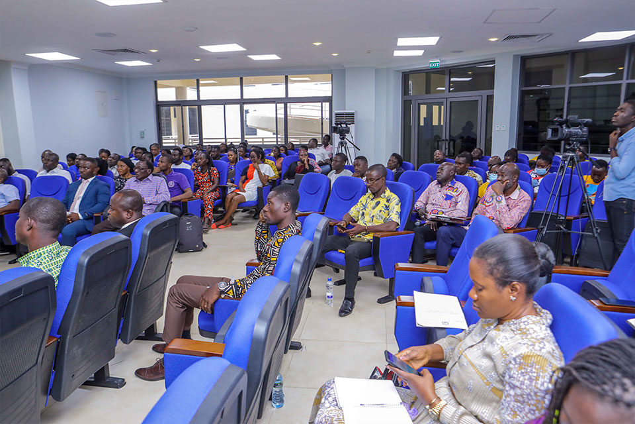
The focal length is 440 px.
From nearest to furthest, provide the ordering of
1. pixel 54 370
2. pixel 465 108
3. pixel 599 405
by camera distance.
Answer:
pixel 599 405 → pixel 54 370 → pixel 465 108

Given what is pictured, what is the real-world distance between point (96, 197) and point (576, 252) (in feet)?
16.7

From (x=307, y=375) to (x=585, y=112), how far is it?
8900 millimetres

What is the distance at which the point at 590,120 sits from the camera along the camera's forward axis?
4023 mm

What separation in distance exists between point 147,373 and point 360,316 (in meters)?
1.62

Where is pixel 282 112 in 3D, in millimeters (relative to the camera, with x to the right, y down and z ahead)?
(-1046, -2999, 13117)

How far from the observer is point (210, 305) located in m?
2.38

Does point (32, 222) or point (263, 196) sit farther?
point (263, 196)

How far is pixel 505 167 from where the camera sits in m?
3.99

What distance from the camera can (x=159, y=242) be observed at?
2.61m

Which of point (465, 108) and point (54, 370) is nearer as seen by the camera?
point (54, 370)

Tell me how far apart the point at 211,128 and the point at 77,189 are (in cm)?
896

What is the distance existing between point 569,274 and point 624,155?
135 cm

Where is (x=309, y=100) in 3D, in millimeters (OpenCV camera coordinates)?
(-225, -3300, 12891)

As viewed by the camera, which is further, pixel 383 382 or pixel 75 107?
pixel 75 107

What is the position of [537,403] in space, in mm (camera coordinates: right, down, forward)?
(587, 511, 1162)

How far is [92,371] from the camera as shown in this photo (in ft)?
7.36

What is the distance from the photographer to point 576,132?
12.9 ft

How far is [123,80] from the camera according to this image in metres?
13.5

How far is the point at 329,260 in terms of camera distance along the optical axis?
386cm

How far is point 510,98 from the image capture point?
9.66 m

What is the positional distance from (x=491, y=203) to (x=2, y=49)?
909cm

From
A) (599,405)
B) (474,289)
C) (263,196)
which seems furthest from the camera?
(263,196)
